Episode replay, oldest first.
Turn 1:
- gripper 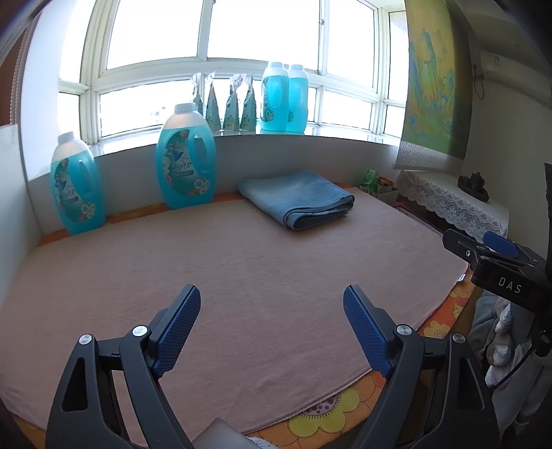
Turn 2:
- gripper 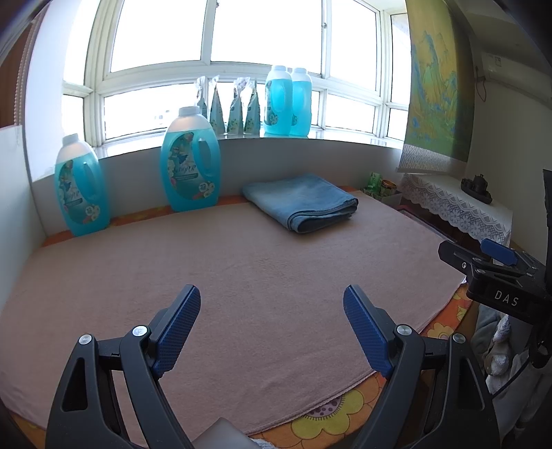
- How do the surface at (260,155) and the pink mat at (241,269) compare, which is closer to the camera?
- the pink mat at (241,269)
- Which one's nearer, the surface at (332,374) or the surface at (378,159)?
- the surface at (332,374)
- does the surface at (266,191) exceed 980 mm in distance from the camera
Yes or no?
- no
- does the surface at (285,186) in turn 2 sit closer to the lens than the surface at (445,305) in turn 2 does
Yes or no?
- no
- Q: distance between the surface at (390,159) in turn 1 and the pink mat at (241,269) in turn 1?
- about 968 mm
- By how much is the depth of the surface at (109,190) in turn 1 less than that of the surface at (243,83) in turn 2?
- 145 mm
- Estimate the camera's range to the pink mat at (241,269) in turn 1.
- about 346 mm
